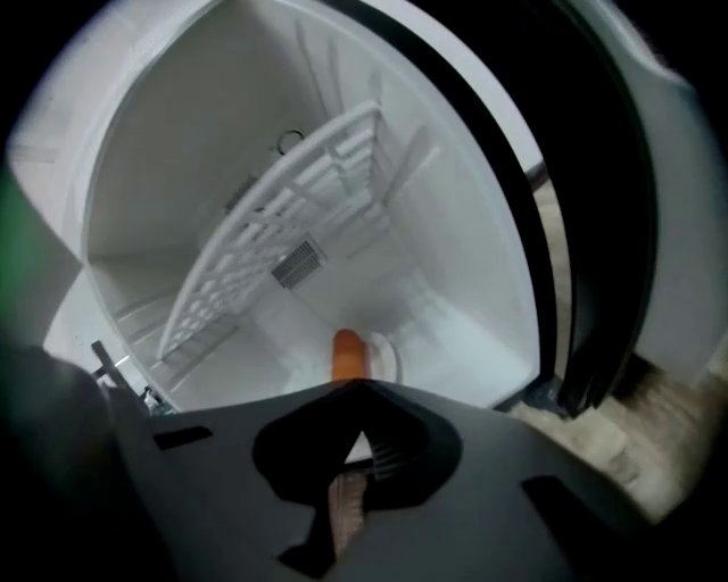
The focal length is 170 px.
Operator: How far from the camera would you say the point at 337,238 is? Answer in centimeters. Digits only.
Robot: 25.2
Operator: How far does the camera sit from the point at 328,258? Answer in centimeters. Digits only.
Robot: 26.2
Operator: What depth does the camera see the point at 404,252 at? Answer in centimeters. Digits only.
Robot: 26.3
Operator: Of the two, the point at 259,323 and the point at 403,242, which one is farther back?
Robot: point at 259,323
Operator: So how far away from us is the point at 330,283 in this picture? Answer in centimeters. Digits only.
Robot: 27.6
